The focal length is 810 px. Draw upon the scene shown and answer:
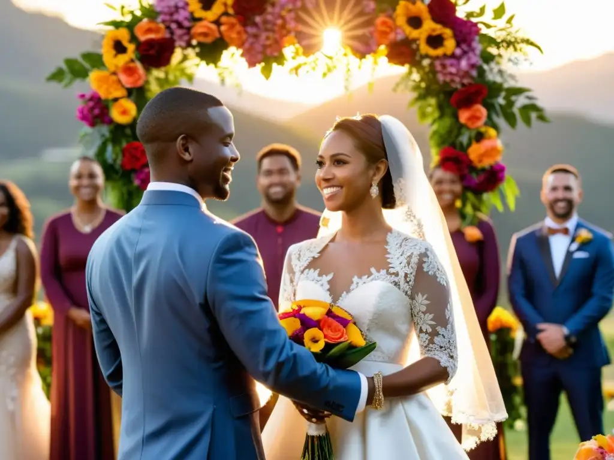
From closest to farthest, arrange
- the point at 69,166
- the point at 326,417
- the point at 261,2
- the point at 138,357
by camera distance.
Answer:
the point at 138,357 < the point at 326,417 < the point at 261,2 < the point at 69,166

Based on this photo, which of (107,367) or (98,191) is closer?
(107,367)

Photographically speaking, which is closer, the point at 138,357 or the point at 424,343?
the point at 138,357

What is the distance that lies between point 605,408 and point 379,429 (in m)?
7.97

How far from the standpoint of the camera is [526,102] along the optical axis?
6.21 meters

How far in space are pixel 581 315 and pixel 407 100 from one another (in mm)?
11800

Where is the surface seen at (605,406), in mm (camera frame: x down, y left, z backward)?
(2110, -3572, -9734)

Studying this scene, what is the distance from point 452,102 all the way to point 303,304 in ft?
11.1

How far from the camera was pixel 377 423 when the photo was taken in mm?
3184

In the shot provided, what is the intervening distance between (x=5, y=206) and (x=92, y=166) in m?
0.76

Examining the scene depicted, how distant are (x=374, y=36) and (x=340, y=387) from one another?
3.84 metres

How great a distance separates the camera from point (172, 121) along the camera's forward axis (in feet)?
8.45

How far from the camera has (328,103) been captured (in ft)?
59.5

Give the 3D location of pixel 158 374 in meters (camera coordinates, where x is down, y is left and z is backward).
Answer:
(0.46, 0.47, -2.56)

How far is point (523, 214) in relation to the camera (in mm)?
20906

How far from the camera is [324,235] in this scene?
12.3 feet

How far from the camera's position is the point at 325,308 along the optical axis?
307 centimetres

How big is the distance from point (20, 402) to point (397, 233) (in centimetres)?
413

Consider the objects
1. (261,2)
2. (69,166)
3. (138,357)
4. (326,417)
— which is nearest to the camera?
(138,357)

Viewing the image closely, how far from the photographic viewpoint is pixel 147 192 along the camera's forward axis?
2.68 metres

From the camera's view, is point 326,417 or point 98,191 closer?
point 326,417

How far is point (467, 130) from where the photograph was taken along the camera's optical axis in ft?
20.2

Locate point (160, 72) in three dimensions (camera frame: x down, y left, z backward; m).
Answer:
(-1.22, 1.14, -6.31)
